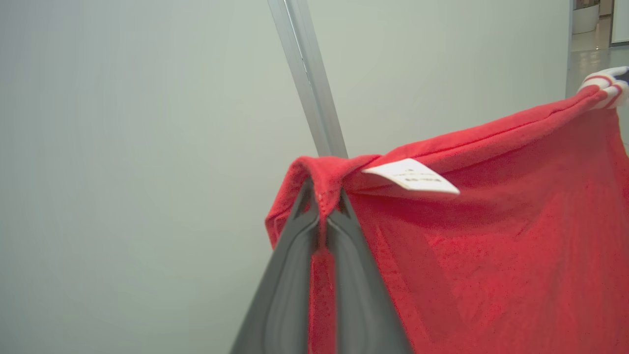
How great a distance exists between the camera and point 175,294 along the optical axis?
1.298ft

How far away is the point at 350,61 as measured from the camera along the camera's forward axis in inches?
18.37

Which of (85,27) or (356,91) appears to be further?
(356,91)

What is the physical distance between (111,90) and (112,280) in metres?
0.275

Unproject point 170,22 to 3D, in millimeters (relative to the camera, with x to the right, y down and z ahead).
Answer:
(-202, -209, 325)

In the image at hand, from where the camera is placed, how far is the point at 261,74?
39.7cm

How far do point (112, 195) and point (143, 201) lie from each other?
0.040 metres

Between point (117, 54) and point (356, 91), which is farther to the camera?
point (356, 91)

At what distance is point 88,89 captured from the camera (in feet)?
0.980

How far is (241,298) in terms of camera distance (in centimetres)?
46.4

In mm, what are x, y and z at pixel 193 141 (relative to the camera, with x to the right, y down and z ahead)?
(-186, -46, 367)

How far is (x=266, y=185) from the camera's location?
0.437 m

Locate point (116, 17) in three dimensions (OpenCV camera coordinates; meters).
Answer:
(-0.262, -0.203, 0.299)

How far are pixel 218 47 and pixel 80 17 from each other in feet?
0.563

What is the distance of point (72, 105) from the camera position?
29.3cm

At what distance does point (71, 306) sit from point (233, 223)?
0.260 meters

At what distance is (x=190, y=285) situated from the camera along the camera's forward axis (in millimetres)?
406

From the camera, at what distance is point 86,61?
0.970ft

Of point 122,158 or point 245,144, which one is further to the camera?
point 245,144

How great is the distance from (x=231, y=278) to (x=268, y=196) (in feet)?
0.544

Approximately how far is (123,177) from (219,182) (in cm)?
13.0
